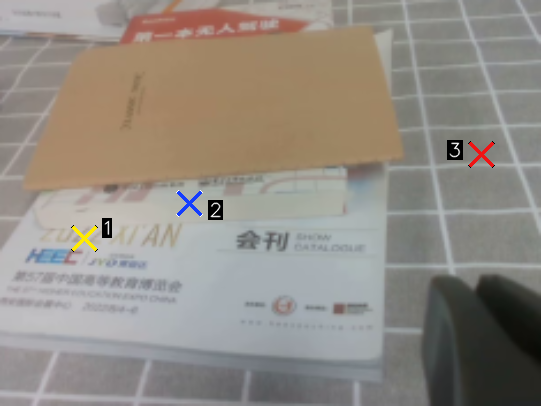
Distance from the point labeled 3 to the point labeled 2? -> about 17.2 cm
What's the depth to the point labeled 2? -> about 28.2 cm
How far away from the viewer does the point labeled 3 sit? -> about 32.0 cm
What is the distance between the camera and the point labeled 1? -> about 29.5 cm
